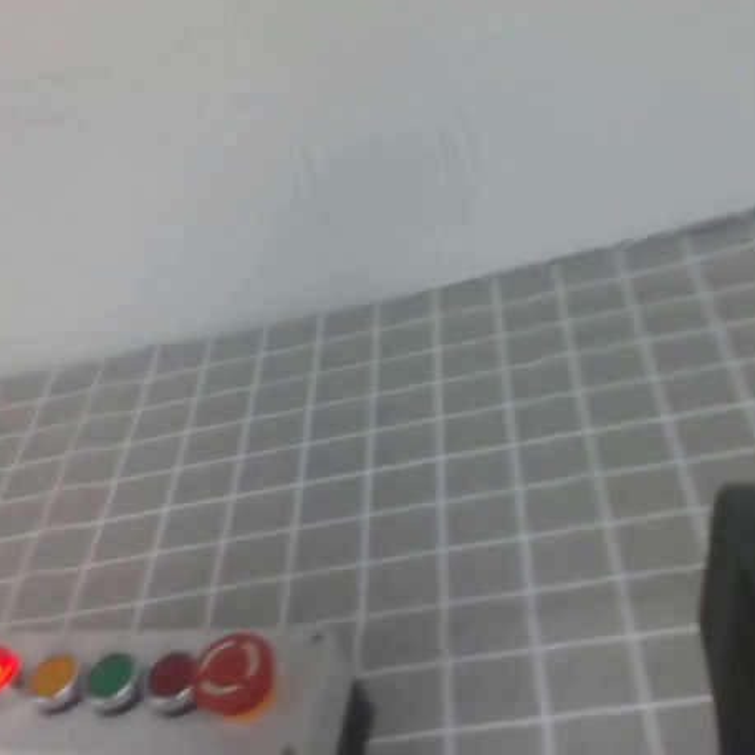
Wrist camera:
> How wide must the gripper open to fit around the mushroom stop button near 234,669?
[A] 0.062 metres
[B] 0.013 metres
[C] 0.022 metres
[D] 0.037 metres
D
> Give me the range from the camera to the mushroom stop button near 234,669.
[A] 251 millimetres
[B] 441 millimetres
B
